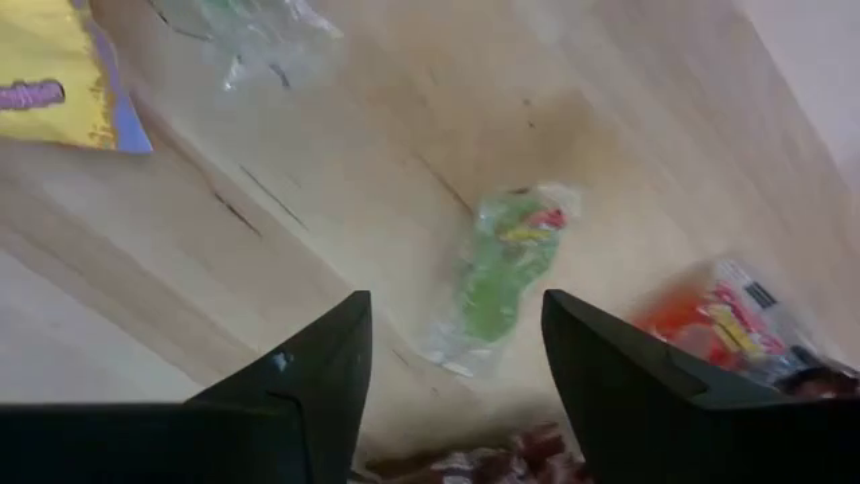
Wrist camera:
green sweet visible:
true
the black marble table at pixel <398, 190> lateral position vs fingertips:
black marble table not found
